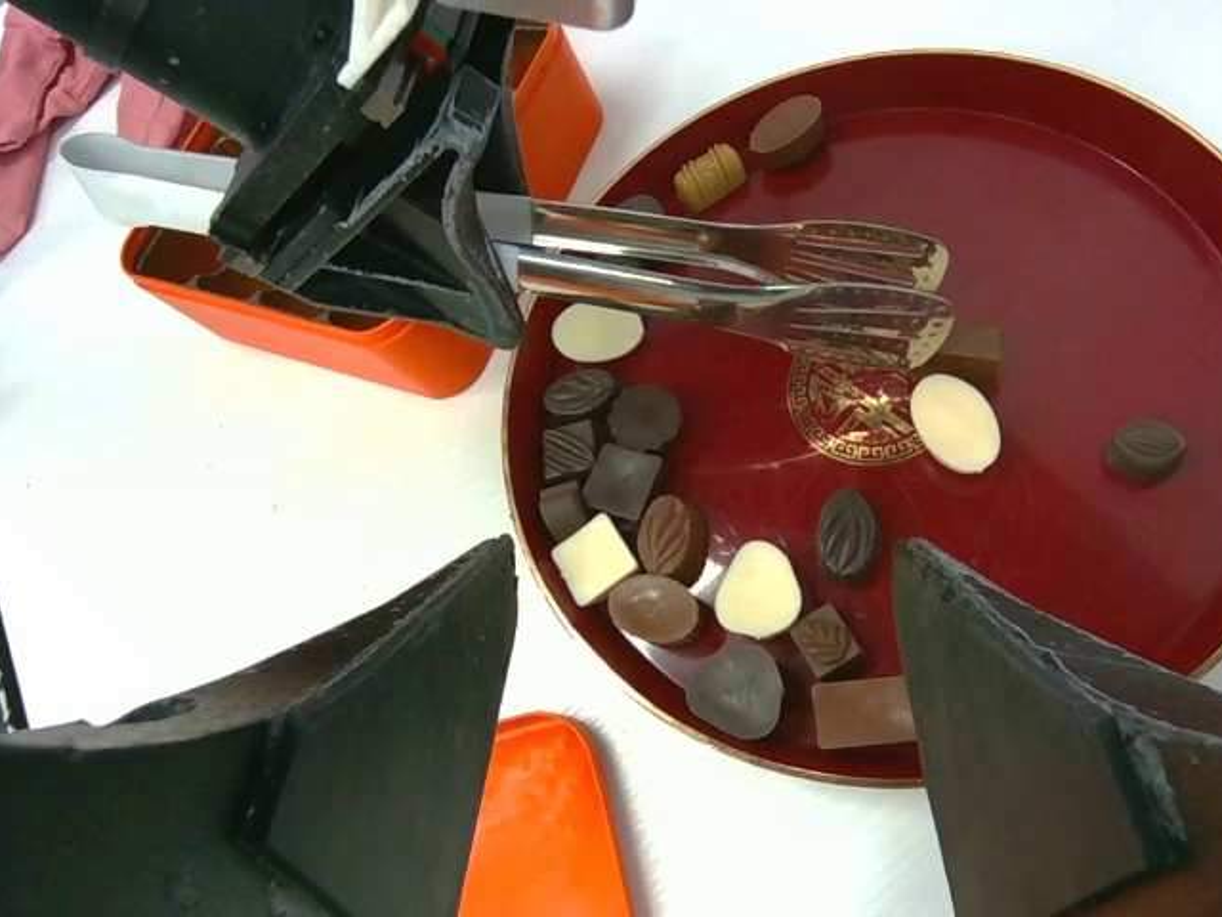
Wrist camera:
From this photo, how wide is the chocolate at (734, 688)?
(A) 4 mm (B) 8 mm (C) 15 mm (D) 30 mm
D

How far is the red plate at (1127, 262) to the orange box at (419, 358)?
(A) 191 mm (B) 294 mm
B

From where this photo was taken, how far away is the chocolate at (734, 688)?
(A) 284 mm (B) 133 mm (C) 62 mm
A

